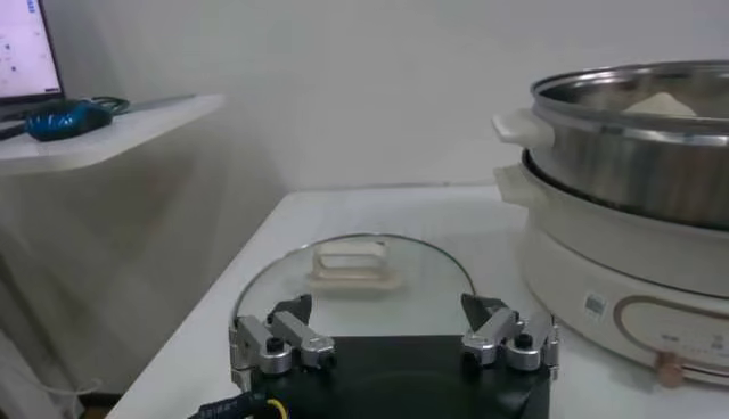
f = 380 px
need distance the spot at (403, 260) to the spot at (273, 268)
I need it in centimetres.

17.9

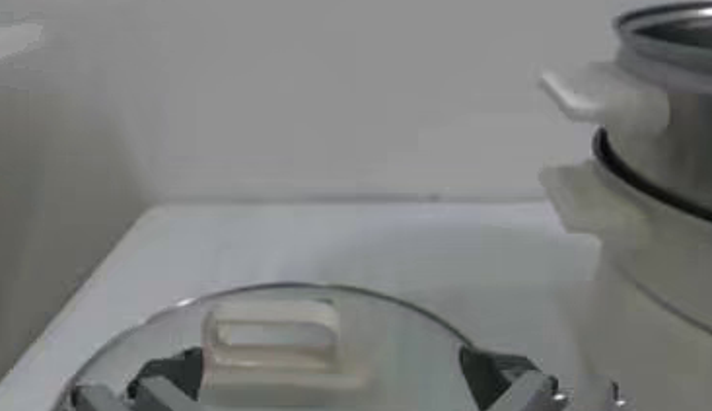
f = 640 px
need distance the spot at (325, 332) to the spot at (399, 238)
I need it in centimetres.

24.3

